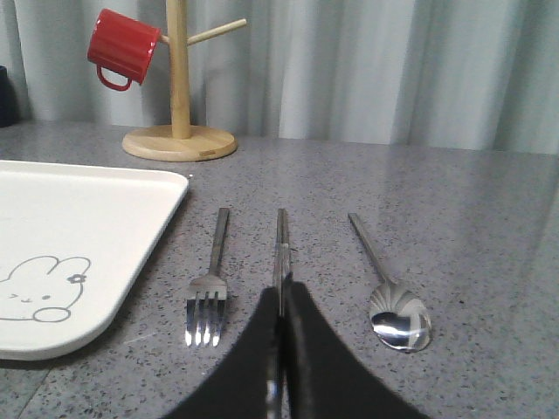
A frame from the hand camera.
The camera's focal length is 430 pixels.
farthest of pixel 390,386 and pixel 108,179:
pixel 108,179
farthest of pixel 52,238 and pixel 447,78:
pixel 447,78
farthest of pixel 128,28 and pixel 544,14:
pixel 544,14
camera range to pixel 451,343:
25.3 cm
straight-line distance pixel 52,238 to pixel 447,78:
55.5 cm
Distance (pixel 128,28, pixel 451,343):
45.3 cm
